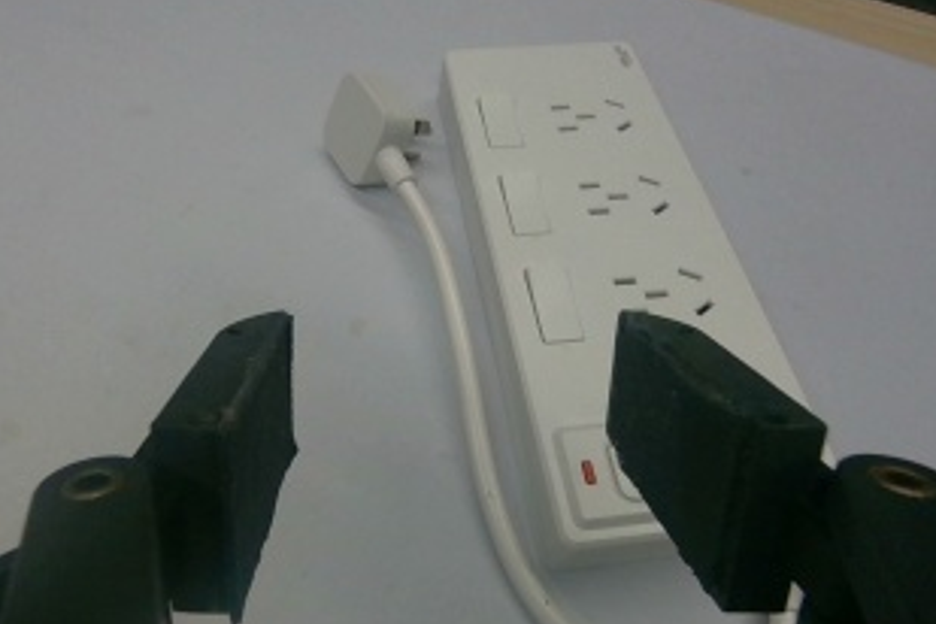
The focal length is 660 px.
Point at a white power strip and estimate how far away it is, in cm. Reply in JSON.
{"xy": [592, 222], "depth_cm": 23.8}
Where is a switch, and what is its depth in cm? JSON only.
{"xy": [546, 277], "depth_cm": 22.3}
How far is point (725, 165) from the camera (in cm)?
29.1
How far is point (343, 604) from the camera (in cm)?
18.8
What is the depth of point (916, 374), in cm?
23.5
